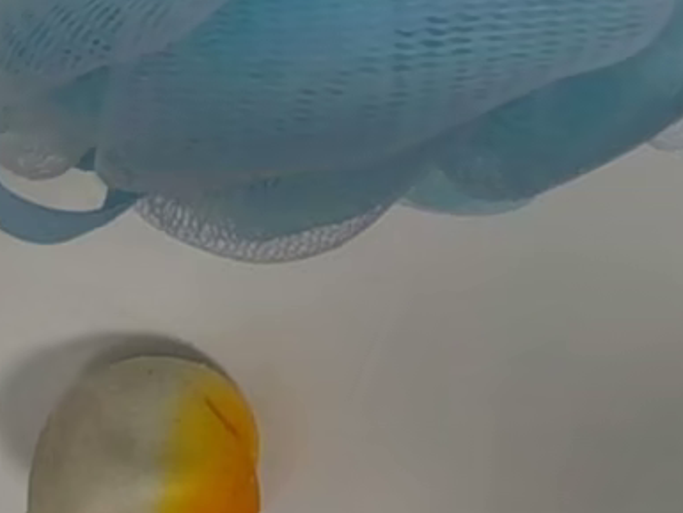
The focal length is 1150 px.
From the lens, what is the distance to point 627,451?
28.8cm

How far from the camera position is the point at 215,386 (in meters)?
0.273

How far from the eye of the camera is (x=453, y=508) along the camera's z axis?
30.4cm

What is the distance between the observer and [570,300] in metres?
0.266

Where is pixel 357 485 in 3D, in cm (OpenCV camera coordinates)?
(0.3, 5.8, 30.3)

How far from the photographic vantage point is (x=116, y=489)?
251 mm

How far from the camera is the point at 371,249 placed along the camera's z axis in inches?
10.28

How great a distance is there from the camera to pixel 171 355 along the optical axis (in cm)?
28.4

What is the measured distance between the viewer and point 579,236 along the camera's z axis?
25.5 cm

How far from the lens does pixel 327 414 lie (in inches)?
11.42

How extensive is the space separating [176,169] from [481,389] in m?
0.168

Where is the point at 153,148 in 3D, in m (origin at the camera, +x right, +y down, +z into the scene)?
(-0.021, -0.012, 0.124)

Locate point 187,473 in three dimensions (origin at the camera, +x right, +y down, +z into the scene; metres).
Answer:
(-0.035, 0.047, 0.256)

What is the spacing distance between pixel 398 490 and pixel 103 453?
0.084 meters

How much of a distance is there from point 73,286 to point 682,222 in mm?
140
